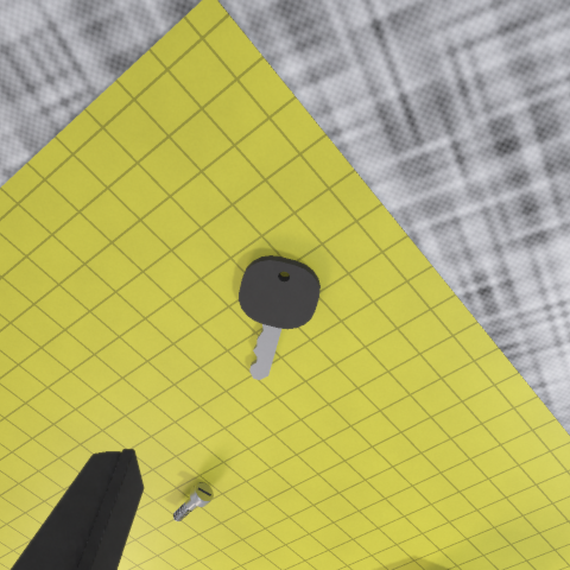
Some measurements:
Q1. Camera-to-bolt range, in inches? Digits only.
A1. 10.7

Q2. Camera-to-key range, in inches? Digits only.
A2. 8.8

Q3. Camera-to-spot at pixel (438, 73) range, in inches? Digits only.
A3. 7.2

